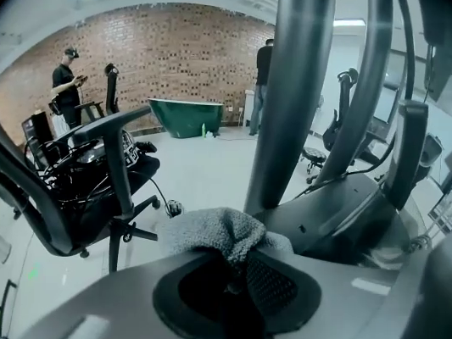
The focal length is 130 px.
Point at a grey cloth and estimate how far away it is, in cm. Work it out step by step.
Pixel: (218, 227)
Opposite edges: (222, 255), (229, 208)
Size in pixels = √((229 − 222)² + (255 − 208)²) = 48 px
True size ≈ 4.0 cm
Distance = focal length × true size / size in pixels = 130 × 4.0 / 48 = 10.8 cm
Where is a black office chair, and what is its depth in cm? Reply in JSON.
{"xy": [118, 172], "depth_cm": 30.4}
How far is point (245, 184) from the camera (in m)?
1.231
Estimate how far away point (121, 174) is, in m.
0.315
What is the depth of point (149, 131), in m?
2.086
